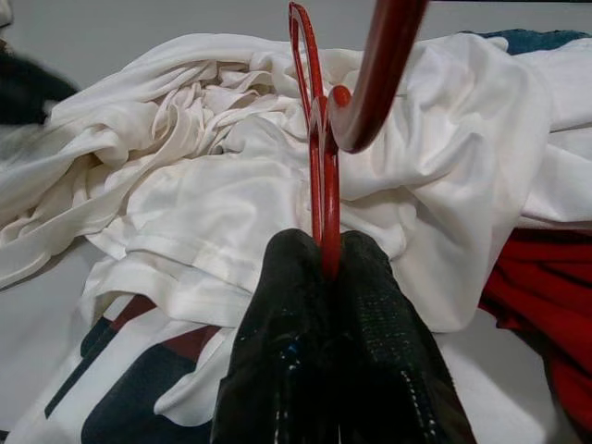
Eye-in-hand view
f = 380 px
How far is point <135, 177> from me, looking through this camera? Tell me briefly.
Approximately 24.2 cm.

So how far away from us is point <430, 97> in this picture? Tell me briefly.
Close to 16.8 cm.

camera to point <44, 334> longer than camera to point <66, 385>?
yes

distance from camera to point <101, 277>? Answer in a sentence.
It's about 21.3 cm away.

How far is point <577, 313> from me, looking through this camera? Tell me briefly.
Estimated at 16.2 cm.

